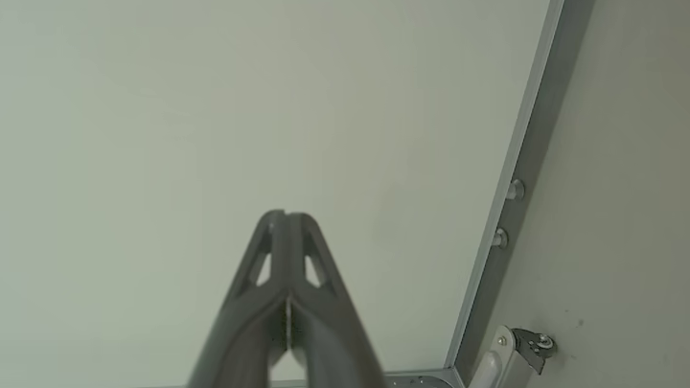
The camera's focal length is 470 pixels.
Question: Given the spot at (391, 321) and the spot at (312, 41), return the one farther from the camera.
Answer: spot at (391, 321)

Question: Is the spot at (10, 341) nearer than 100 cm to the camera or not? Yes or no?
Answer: Yes.

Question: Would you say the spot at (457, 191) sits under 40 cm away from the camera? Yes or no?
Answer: No.

